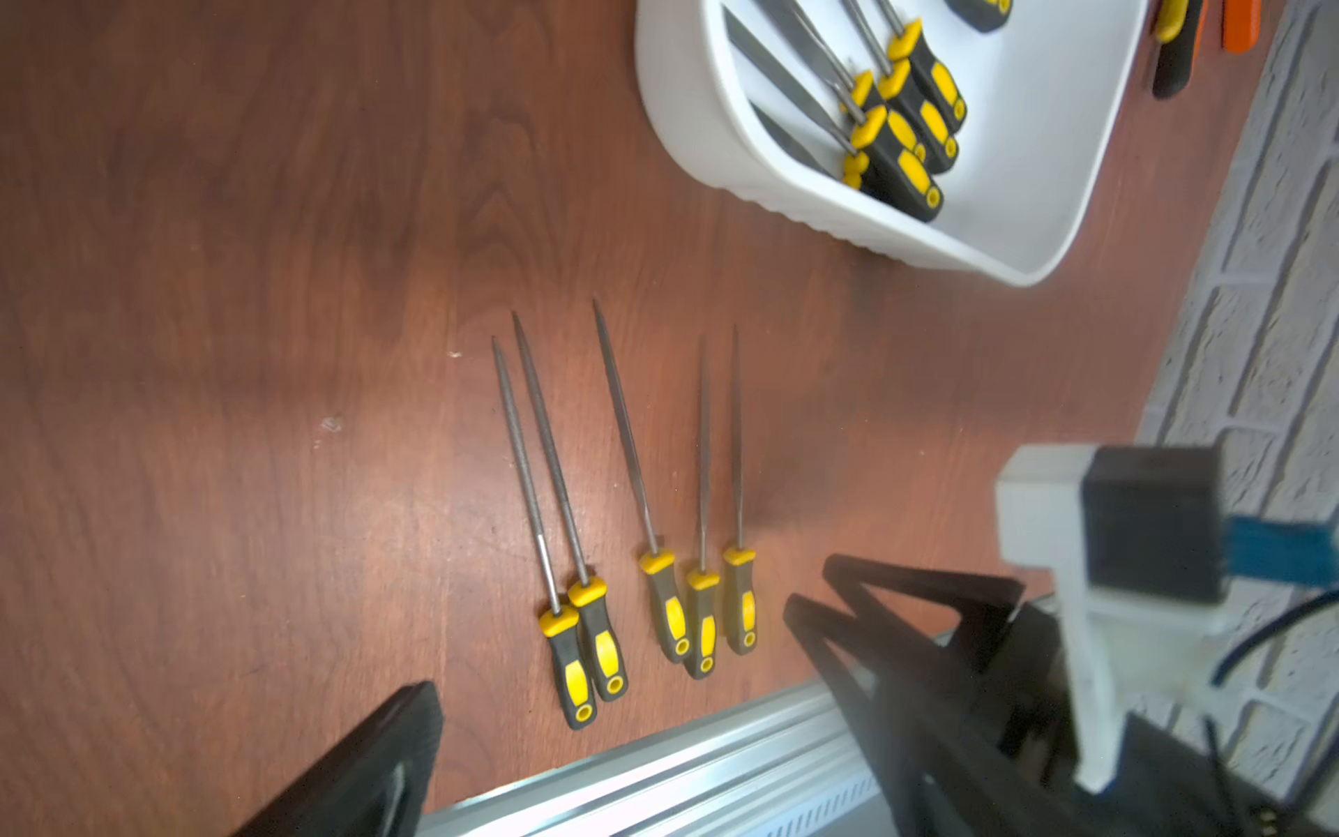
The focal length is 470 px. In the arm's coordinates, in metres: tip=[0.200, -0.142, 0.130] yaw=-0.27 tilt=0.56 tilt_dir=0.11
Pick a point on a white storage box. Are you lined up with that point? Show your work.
White storage box: pixel (1039, 74)
Where the gripper would land: (512, 488)
Gap right in the image ≈ 0.286 m
Gap up in the image ≈ 0.179 m
Image right, in the arm's axes = (cos(yaw), sin(yaw)) = (cos(-0.27), sin(-0.27)) = (0.964, -0.267)
Image up, in the arm's axes = (-sin(yaw), cos(yaw)) = (0.267, 0.964)
Move = gap right × image right + gap up × image up = 0.286 × (0.964, -0.267) + 0.179 × (0.267, 0.964) = (0.323, 0.096) m
New position = tip + move = (0.200, -0.142) + (0.323, 0.096) = (0.523, -0.046) m
Distance to move = √(0.323² + 0.096²) = 0.337 m
Lined up (within 0.02 m)? 0.337 ≥ 0.02, so no
